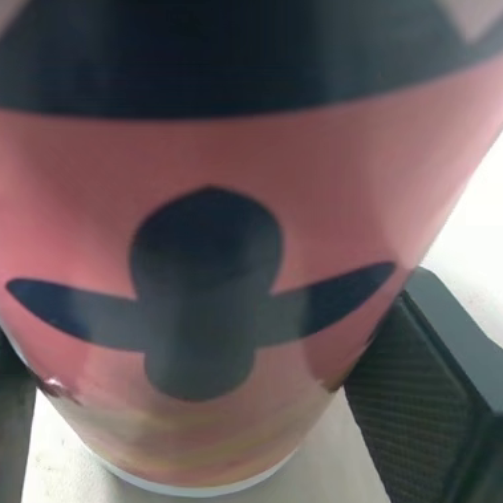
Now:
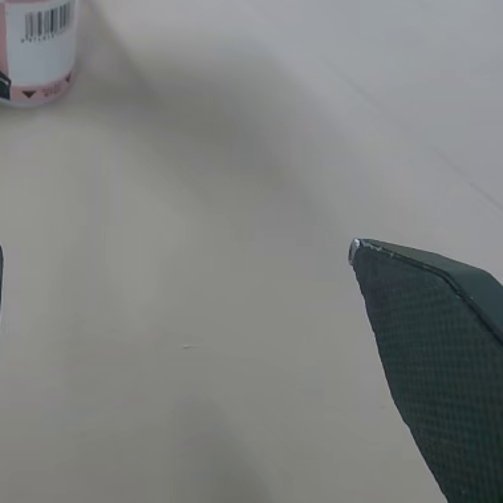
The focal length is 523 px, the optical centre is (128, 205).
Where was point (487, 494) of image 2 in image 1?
on the gripper
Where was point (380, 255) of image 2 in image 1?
on the gripper
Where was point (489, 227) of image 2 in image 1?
out of view
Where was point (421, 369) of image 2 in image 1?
on the gripper
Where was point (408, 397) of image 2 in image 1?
on the gripper
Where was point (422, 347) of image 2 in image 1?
on the gripper
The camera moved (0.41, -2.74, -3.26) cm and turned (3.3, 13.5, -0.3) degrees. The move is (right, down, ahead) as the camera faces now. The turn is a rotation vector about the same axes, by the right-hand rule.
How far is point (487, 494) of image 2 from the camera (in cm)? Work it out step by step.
In image 1: it moves with the camera, so can't triangulate
Depth by eye ≈ 6.5 cm
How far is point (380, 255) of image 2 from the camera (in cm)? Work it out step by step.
In image 1: it moves with the camera, so can't triangulate
Depth by eye ≈ 9.2 cm
